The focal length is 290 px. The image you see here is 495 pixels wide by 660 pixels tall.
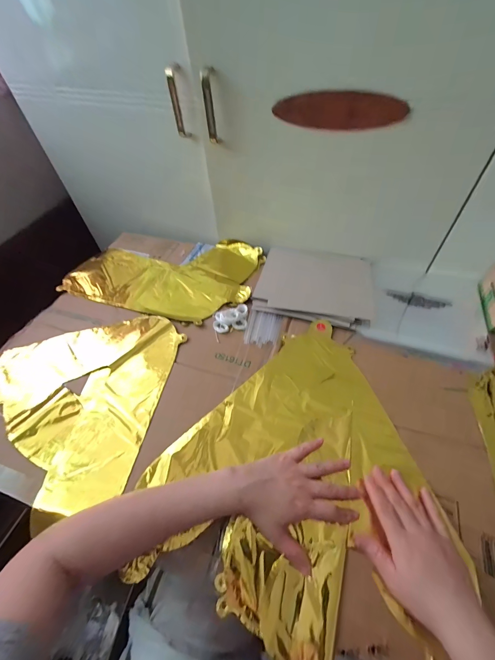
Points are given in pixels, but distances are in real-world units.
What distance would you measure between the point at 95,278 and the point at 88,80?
1038 millimetres

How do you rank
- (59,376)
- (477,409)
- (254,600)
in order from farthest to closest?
(59,376) > (477,409) > (254,600)

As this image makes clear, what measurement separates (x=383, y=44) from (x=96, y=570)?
0.923 meters

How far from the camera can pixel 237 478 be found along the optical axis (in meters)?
0.339

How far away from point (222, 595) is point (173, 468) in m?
0.148

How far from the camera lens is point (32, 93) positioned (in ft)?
2.357

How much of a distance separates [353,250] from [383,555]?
585mm

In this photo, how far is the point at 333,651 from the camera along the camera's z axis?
290 mm

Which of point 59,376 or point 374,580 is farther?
point 59,376

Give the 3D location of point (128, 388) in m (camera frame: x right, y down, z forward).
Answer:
(-0.197, 0.097, 0.478)

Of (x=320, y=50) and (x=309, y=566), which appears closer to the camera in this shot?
(x=309, y=566)

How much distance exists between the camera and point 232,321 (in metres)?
0.535

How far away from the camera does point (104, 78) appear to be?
47.67 inches

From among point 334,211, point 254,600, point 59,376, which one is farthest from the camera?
point 334,211

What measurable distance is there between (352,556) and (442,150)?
0.732 m

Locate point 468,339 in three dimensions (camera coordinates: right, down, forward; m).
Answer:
(0.437, 0.019, 0.572)

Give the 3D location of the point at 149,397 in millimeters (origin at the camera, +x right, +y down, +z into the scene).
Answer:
(-157, 108, 463)

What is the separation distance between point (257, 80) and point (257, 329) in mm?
470

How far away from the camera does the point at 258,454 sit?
405 mm

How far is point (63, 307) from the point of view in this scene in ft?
2.055

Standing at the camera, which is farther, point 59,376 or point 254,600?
point 59,376

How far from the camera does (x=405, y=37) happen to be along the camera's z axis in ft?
1.768

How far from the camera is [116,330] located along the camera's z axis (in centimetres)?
54.8
